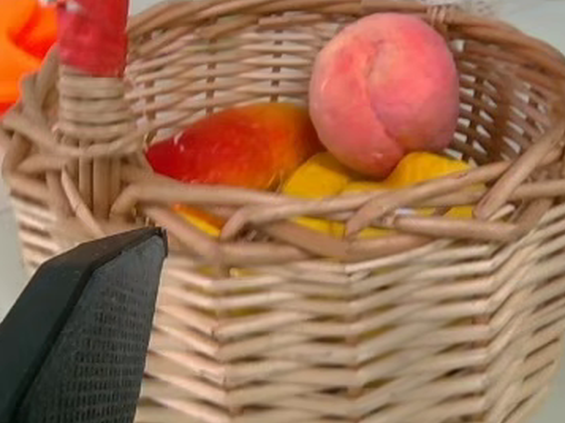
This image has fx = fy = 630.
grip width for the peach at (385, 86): 6.2 cm
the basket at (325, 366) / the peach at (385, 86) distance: 12.8 cm
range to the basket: 15.6 cm
